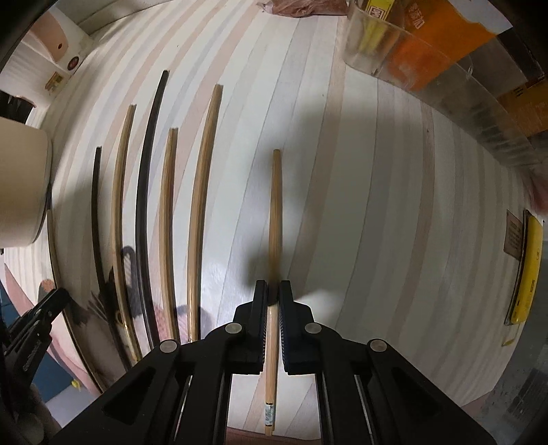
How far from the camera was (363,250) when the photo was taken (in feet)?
0.427

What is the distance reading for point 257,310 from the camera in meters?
0.090

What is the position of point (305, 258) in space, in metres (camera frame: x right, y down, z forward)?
(0.020, 0.016, 0.131)

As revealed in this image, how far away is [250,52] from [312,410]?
309mm

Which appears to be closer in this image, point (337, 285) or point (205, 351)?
point (205, 351)

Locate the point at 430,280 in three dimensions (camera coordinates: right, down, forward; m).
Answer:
(0.124, 0.038, 0.130)

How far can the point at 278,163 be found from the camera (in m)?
0.129

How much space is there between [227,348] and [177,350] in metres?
0.018

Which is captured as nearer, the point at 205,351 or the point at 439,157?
the point at 205,351

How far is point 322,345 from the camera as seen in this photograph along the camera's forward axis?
0.215 feet

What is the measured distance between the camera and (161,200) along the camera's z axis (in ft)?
0.429

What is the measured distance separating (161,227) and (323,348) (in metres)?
0.123

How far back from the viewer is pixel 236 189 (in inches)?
5.13

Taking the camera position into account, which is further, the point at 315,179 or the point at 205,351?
the point at 315,179

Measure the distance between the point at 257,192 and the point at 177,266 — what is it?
0.073 meters

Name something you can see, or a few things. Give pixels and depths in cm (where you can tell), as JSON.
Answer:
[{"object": "clear plastic bin", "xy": [428, 51]}, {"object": "cream holder", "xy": [21, 185]}, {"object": "single bamboo chopstick", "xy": [275, 205], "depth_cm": 13.0}]

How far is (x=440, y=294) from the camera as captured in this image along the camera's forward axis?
13.0cm

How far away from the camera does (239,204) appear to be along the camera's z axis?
13.0cm
